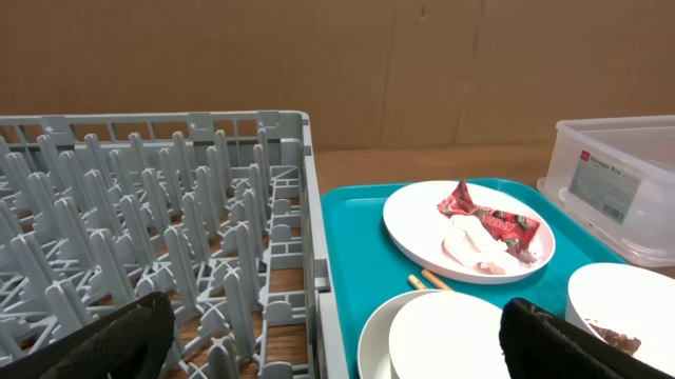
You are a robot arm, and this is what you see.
The gap between the jaw tips and the white scrap at column 470, row 241 is about 30 cm.
